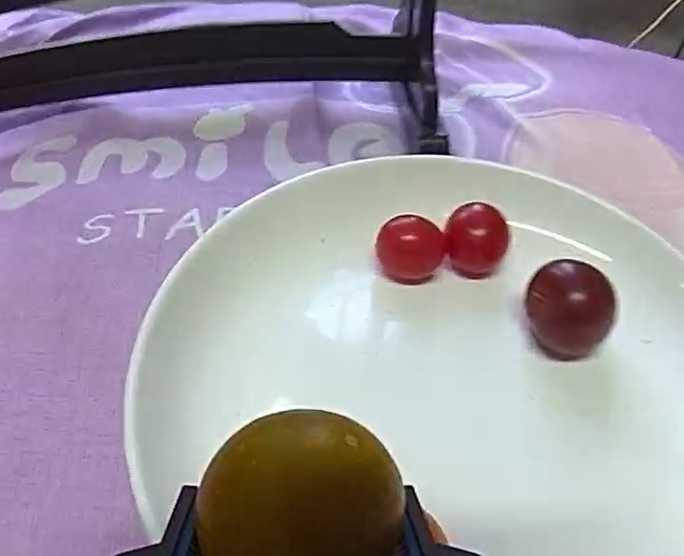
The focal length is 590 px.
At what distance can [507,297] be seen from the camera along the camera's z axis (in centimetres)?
26.0

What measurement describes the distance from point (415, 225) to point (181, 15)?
32.1 centimetres

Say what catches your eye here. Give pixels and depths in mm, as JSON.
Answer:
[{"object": "green-brown round fruit", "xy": [298, 510], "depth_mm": 89}]

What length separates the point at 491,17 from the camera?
0.951m

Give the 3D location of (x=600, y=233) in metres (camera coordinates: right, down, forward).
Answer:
(0.127, -0.025, 0.271)

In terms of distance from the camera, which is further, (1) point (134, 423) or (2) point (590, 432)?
(2) point (590, 432)

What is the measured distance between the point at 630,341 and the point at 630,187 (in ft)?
0.399

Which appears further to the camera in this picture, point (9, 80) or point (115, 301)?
point (9, 80)

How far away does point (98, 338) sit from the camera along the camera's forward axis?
9.19 inches

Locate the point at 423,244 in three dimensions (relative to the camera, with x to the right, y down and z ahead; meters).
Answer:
(0.035, -0.015, 0.253)

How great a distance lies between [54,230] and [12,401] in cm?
10.2

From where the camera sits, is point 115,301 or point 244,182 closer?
point 115,301

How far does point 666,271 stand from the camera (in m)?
0.253

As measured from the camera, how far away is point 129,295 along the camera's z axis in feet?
0.819

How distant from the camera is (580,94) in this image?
0.391 m

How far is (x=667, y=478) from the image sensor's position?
198mm

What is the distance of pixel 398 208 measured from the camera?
0.913ft
